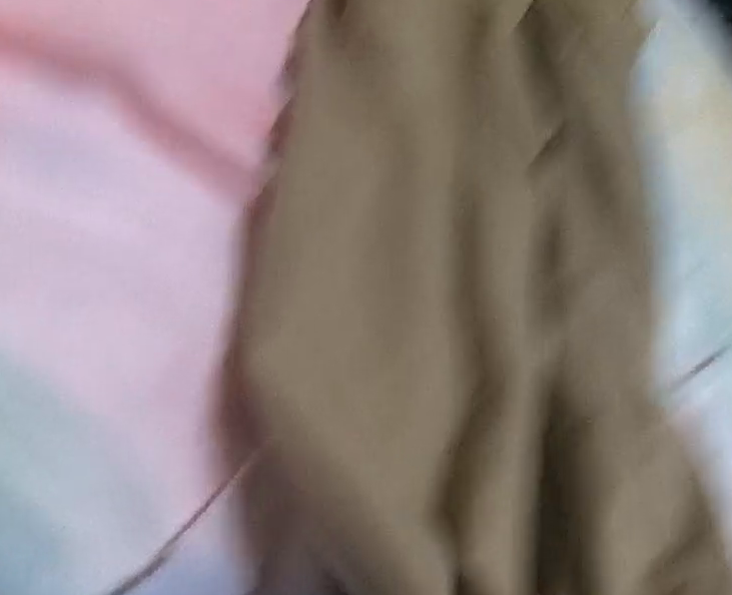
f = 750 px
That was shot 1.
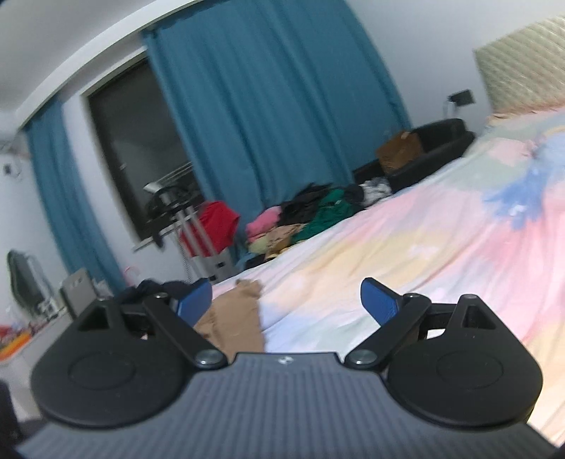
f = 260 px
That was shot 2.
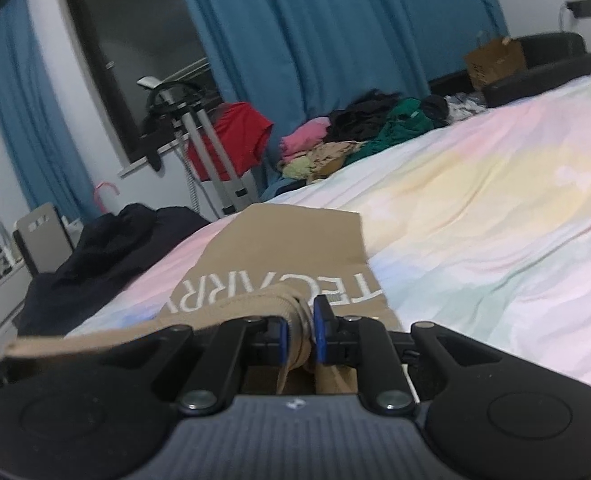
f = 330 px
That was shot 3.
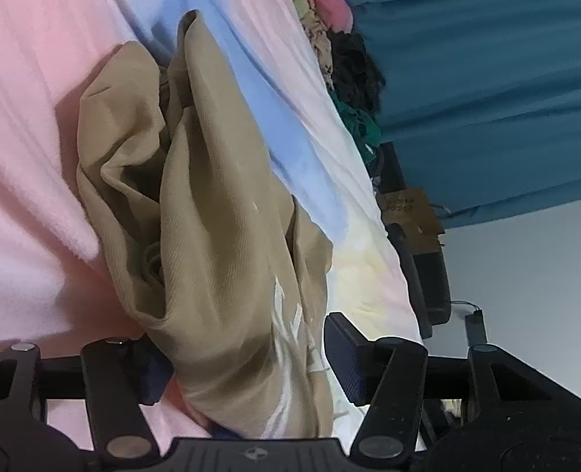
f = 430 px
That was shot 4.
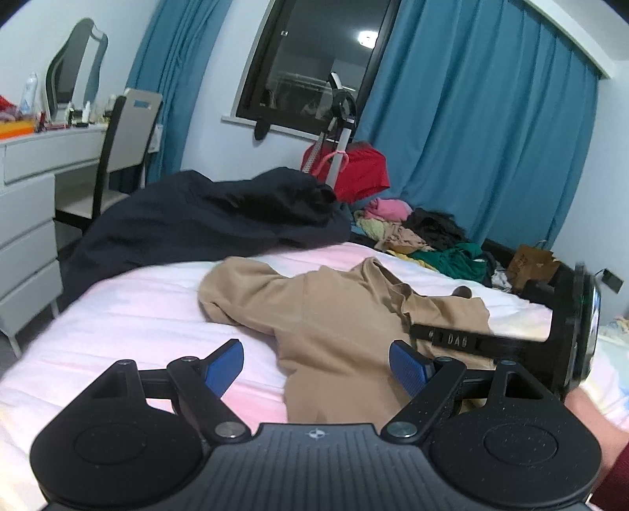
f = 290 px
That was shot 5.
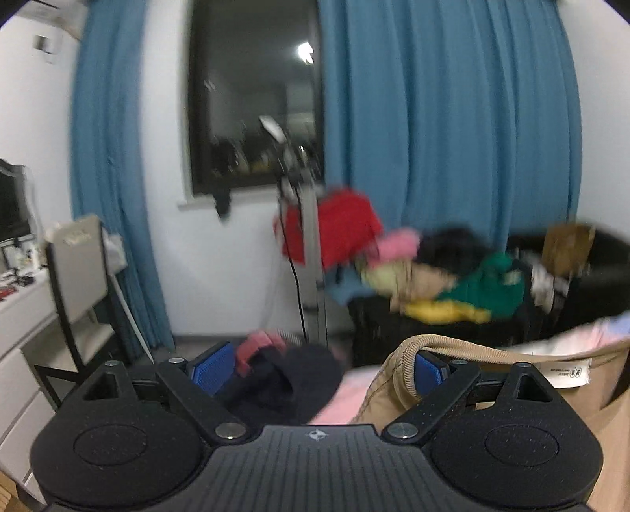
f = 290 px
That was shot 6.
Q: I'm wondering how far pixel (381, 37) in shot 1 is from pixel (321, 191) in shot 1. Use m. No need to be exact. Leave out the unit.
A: 0.07
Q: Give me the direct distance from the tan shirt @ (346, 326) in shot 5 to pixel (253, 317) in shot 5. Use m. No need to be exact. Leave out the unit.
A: 0.11
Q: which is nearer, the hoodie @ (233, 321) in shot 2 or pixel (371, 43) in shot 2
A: hoodie @ (233, 321) in shot 2
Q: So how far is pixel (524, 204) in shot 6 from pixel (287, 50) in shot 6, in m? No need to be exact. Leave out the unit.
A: 1.54
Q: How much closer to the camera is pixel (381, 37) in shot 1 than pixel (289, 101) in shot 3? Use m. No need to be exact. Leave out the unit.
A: 1.24
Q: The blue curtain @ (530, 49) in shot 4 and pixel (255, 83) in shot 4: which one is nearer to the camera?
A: pixel (255, 83) in shot 4
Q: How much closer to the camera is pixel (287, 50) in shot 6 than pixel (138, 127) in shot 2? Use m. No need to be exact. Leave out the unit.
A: 0.60
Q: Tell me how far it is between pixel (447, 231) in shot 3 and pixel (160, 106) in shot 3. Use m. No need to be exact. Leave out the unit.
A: 0.99
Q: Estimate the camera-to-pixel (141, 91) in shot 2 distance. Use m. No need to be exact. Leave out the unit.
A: 1.78
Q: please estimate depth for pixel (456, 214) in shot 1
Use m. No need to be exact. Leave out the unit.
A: 0.22
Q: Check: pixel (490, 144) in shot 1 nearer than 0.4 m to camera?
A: yes
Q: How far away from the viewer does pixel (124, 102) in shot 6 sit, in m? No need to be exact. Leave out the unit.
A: 1.12
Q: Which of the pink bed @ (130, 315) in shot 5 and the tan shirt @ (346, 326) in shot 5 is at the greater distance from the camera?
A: tan shirt
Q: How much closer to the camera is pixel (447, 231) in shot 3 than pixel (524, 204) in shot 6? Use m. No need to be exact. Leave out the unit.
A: 0.91
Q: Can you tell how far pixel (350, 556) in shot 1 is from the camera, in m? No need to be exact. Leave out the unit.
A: 0.15
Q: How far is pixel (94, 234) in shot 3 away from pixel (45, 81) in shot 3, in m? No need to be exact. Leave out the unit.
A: 1.74
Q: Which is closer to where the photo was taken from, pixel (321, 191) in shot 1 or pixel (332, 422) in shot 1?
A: pixel (332, 422) in shot 1
